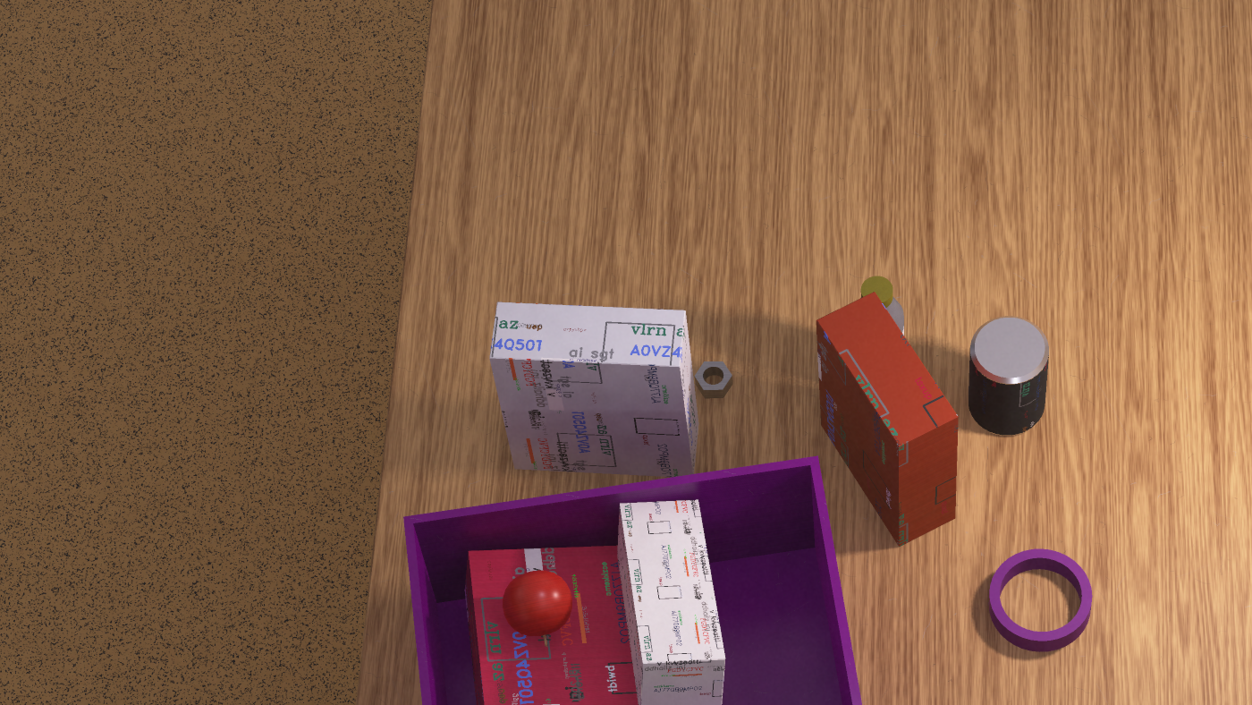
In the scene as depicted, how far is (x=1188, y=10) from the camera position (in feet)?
10.801

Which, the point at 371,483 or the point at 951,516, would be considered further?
the point at 371,483

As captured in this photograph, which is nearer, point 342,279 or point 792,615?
point 792,615

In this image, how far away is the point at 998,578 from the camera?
2957mm

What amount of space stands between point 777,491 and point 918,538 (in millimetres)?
183

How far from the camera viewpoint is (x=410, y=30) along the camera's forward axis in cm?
451.6

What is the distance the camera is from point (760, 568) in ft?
9.857

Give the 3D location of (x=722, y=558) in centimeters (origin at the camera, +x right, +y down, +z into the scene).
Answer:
(9.1, 19.6, 300.7)

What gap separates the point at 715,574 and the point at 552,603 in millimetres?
245

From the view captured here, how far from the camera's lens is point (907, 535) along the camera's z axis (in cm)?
299.5

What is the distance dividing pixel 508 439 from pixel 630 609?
10.90 inches

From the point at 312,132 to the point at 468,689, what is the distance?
64.09 inches

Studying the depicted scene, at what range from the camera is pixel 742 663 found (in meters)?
2.957

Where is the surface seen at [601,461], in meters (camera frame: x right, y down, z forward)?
(-0.024, 0.105, 3.049)

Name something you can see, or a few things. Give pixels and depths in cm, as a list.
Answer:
- box (596, 388): 292.5 cm

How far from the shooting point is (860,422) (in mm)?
2925

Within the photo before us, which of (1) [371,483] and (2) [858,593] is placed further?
(1) [371,483]

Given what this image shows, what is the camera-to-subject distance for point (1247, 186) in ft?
10.430
